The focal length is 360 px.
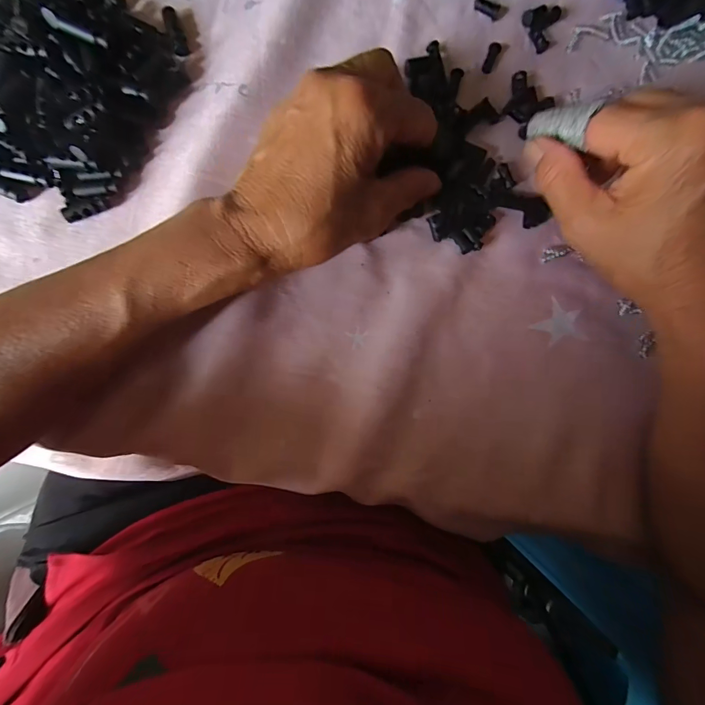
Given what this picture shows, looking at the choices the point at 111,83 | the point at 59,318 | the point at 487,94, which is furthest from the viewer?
the point at 487,94

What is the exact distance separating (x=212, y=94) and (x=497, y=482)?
0.990 ft

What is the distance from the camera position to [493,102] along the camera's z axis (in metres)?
0.234

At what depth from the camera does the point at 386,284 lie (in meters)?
0.231

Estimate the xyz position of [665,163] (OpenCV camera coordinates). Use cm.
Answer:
(13.7, -8.3, 15.8)

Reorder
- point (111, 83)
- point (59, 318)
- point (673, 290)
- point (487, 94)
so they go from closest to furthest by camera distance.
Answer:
point (59, 318), point (673, 290), point (111, 83), point (487, 94)

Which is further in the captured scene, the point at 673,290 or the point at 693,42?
the point at 693,42

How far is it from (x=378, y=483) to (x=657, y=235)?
196mm

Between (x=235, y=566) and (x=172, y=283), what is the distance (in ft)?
0.467

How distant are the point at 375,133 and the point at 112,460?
0.868ft

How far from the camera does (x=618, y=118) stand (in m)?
0.171

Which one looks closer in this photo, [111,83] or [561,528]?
[111,83]

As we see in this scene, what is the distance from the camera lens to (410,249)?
23.3cm

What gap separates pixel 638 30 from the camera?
9.61 inches

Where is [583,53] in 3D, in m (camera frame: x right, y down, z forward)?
(0.156, -0.202, 0.244)

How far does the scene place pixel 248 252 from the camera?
0.167 metres

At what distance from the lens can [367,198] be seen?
17.9 centimetres

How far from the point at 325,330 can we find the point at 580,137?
173 mm

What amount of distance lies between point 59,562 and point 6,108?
0.267 meters

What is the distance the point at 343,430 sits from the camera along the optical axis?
222mm

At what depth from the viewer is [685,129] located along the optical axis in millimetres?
151

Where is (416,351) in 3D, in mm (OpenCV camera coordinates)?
(40, 0, 228)

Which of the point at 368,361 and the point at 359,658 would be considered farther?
the point at 368,361
